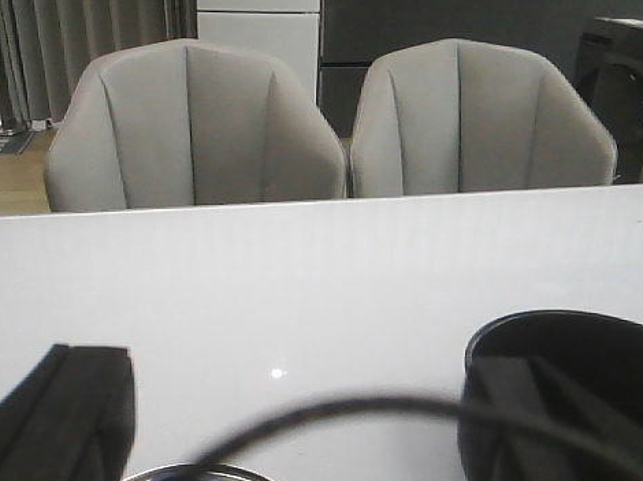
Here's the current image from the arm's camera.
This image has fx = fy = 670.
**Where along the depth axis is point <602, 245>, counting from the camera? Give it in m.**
The depth is 0.834m.

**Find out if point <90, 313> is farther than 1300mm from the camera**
nope

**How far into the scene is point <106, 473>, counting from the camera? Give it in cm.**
Depth: 10.2cm.

